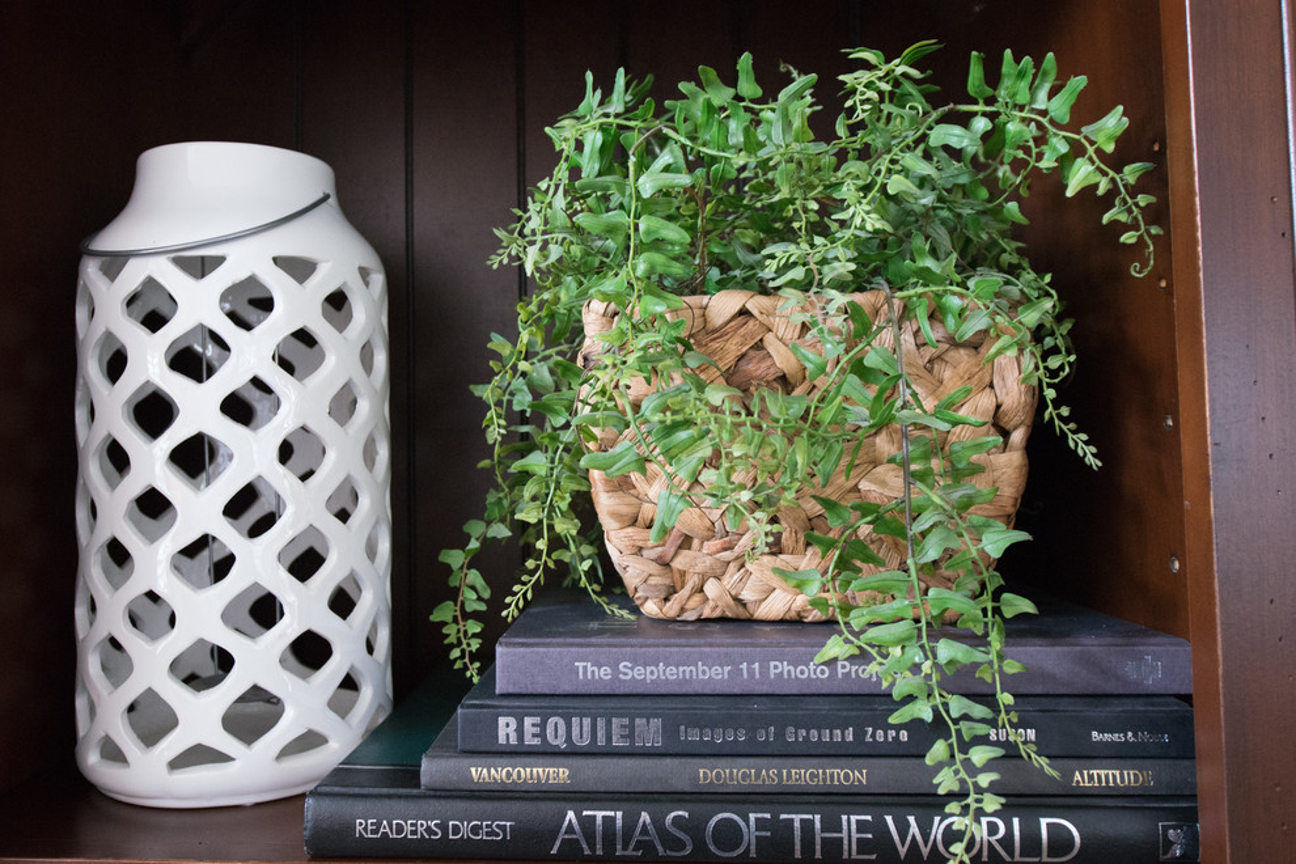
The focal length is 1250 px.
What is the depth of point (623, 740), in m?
0.498
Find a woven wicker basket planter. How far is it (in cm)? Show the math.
Location: (770, 361)
Edges: (609, 542), (1017, 361)
Size in the image = √((1017 − 609)² + (542 − 361)²) = 446 px
True size ≈ 18.5 cm
Depth = focal length × true size / size in the image = 1250 × 18.5 / 446 = 51.8 cm
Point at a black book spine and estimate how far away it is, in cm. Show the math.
Location: (787, 775)
Edges: (420, 775), (1195, 775)
Size in the image = 1195 − 420 = 775 px
True size ≈ 30.4 cm
Depth = focal length × true size / size in the image = 1250 × 30.4 / 775 = 49.0 cm
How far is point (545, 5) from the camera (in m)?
0.725
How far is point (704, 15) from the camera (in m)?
0.725
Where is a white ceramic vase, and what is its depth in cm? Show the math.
Location: (232, 483)
Edges: (227, 803), (237, 148)
Size in the image = √((237 − 227)² + (803 − 148)²) = 655 px
True size ≈ 29.6 cm
Depth = focal length × true size / size in the image = 1250 × 29.6 / 655 = 56.5 cm
